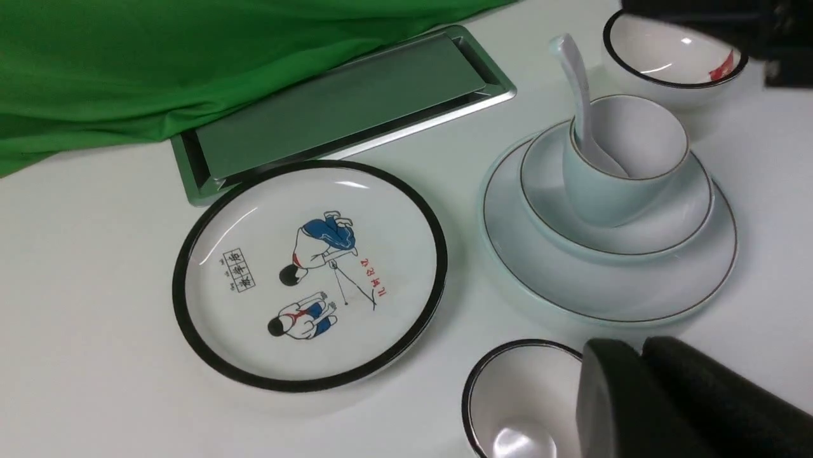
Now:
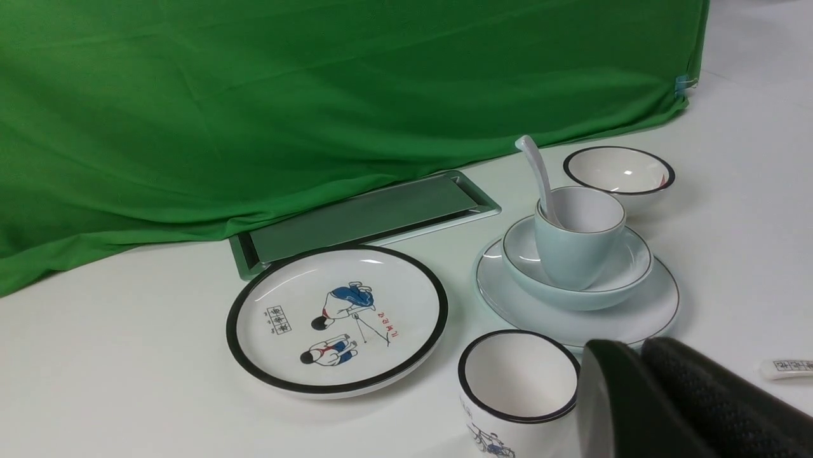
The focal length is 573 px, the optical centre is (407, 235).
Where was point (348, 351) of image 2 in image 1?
[325, 317]
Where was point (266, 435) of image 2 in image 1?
[231, 436]
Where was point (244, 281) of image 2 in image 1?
[192, 208]
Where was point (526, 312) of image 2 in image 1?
[544, 261]
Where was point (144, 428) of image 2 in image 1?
[87, 425]
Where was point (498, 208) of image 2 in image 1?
[512, 90]
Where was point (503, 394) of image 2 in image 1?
[517, 408]
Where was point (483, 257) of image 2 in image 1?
[492, 178]
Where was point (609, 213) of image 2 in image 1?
[666, 142]
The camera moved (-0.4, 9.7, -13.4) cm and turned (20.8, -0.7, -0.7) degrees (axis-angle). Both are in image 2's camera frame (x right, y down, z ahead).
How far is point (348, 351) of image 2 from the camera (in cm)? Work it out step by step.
Same point in image 1: (325, 317)
Lens distortion: small
With the camera's turn undone = (325, 317) rotated by (-20.8, 0.7, 0.7) degrees = (319, 550)
Disparity in y = 550 - 351 = 199 px
Pixels from centre = 550 - 235 = 315 px
Depth = (focal length · move down - pixels from centre · move ahead) / disparity = (573 · 9.7 - 315 · (-13.4)) / 199 = (5558.1 - (-4221)) / 199 = 9779.1 / 199 = 49.1 cm
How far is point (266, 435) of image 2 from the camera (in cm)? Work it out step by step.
Same point in image 1: (231, 436)
Lens distortion: small
With the camera's turn undone = (231, 436) rotated by (-20.8, 0.7, 0.7) degrees = (194, 713)
Disparity in y = 713 - 435 = 278 px
Pixels from centre = 713 - 235 = 478 px
Depth = (focal length · move down - pixels from centre · move ahead) / disparity = (573 · 9.7 - 478 · (-13.4)) / 278 = (5558.1 - (-6405.2)) / 278 = 11963.3 / 278 = 43.0 cm
